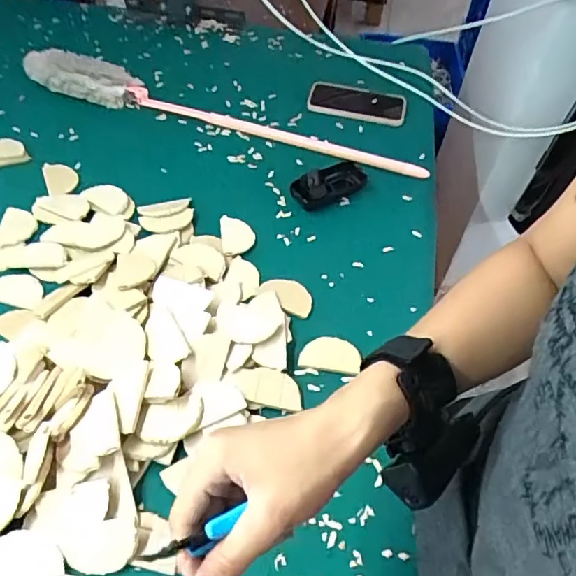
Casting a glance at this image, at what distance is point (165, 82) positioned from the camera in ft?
2.906

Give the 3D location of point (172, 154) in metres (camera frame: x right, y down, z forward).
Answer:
(-0.174, -0.200, 0.777)

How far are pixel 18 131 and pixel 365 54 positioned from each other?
0.591 meters

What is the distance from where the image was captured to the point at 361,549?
1.503ft

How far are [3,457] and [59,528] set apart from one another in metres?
0.081

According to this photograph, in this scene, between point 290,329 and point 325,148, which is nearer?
point 290,329

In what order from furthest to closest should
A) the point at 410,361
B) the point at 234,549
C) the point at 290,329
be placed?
the point at 290,329 > the point at 410,361 > the point at 234,549

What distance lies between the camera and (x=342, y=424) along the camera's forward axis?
0.283 m

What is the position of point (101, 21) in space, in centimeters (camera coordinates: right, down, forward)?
(-35.3, -50.3, 97.8)

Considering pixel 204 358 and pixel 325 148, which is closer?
pixel 204 358

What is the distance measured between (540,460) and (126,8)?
1107 millimetres

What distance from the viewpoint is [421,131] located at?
901 millimetres

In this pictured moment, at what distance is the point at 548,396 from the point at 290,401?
34.1 centimetres

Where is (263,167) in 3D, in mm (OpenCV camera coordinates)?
(-36, -179, 767)

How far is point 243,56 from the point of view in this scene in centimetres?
96.1

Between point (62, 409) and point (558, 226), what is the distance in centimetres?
42.4

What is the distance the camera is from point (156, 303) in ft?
1.820

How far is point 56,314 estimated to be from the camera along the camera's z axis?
1.866 feet

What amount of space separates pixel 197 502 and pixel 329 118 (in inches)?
27.38

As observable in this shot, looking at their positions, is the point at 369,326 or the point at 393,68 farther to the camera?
the point at 393,68

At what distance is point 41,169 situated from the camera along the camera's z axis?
73.1 cm

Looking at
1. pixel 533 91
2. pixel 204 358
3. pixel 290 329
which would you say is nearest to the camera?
pixel 204 358

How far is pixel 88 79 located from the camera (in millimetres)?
833
